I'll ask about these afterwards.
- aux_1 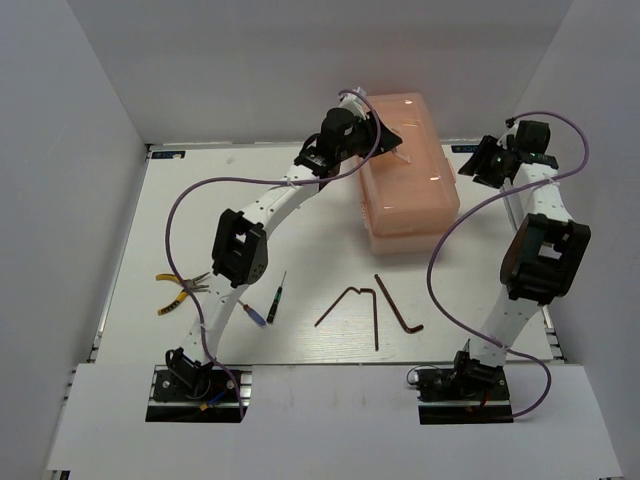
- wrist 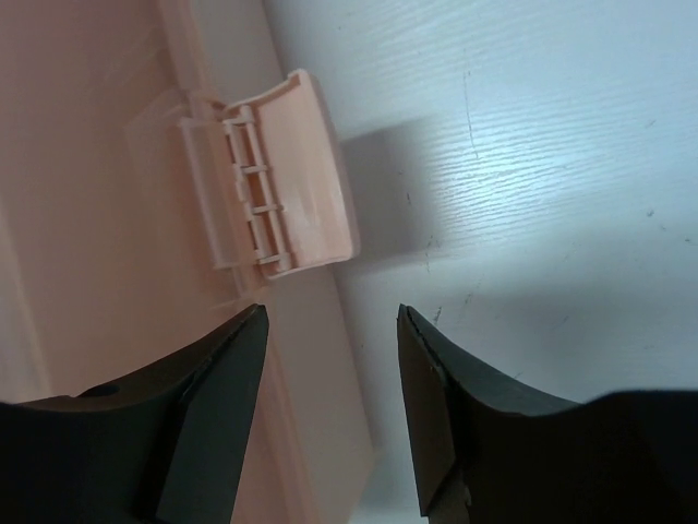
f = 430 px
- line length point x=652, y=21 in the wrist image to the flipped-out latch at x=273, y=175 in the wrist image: 21 cm
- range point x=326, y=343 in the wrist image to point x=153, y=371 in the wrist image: 18 cm
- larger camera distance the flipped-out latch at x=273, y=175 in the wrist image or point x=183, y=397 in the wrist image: the flipped-out latch at x=273, y=175 in the wrist image
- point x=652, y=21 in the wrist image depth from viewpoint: 22 cm
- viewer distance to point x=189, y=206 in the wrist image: 19 cm
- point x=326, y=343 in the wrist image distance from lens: 27 cm
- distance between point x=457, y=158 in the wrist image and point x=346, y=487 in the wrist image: 21 cm
